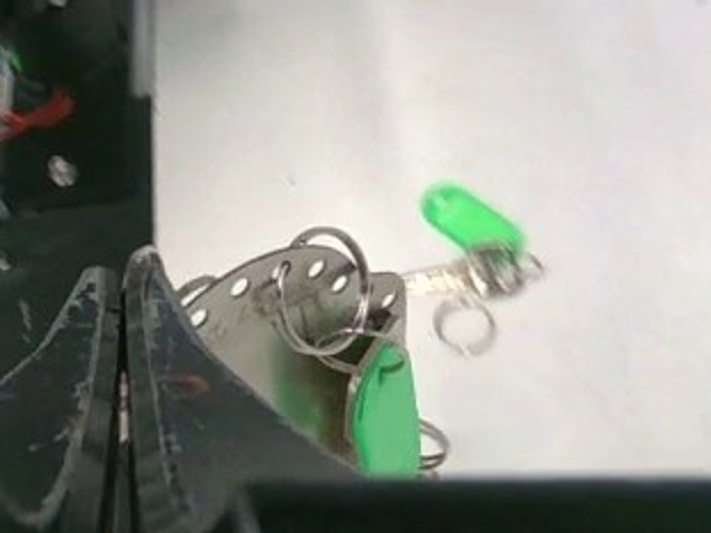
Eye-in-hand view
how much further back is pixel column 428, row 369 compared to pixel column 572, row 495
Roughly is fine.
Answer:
39 centimetres
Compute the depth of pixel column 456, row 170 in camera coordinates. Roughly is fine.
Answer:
47 centimetres
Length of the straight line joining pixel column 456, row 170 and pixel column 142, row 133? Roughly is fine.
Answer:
16 centimetres
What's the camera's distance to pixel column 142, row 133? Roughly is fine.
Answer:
50 centimetres
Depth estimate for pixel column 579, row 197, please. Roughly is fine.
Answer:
46 centimetres
